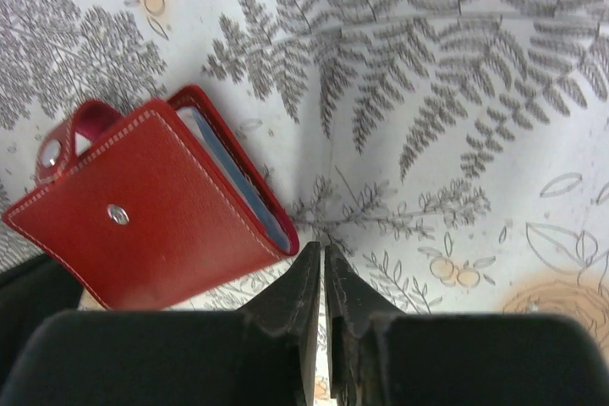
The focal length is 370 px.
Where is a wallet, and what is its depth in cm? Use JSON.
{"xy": [152, 211], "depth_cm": 13.4}
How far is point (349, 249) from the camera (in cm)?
14.9
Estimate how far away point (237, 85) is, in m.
0.134
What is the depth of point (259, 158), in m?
0.143
